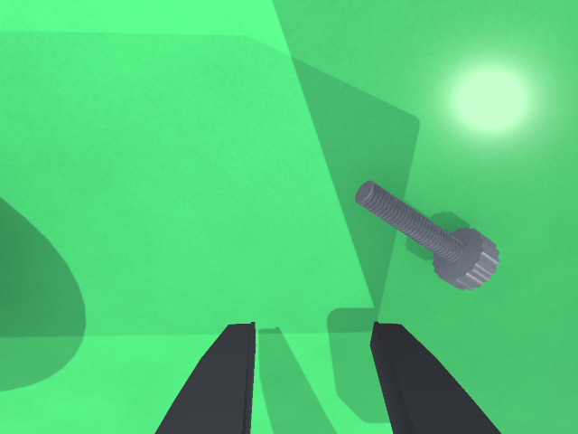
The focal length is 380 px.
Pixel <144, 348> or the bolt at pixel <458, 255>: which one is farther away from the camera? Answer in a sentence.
Comparing pixel <144, 348> with the bolt at pixel <458, 255>, the object at greater depth is pixel <144, 348>.

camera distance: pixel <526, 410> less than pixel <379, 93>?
no

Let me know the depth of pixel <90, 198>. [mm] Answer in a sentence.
Measured from the camera, pixel <90, 198> is 88 mm away.

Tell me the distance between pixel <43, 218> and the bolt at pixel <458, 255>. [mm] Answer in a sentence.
From pixel <43, 218> to the bolt at pixel <458, 255> it is 99 mm.

